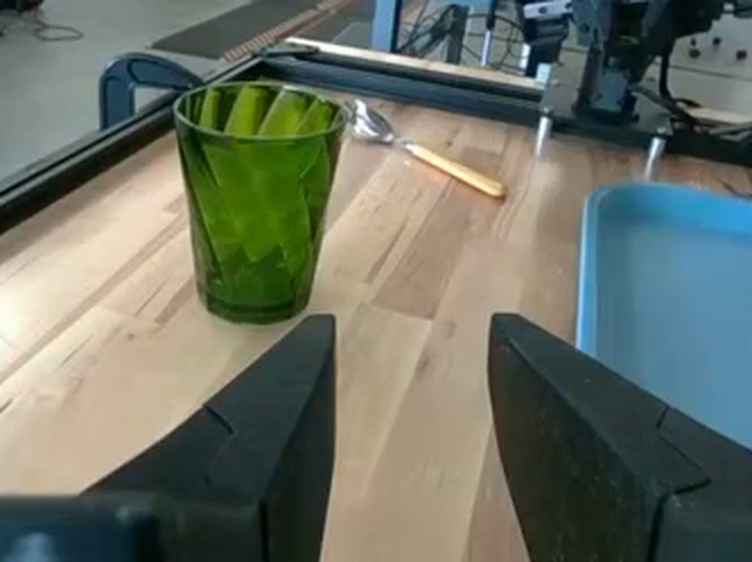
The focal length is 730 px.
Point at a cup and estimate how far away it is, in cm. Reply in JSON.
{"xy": [260, 197], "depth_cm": 36.8}
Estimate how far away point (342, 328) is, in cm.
41.0
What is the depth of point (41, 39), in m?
3.920
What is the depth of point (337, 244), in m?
0.492
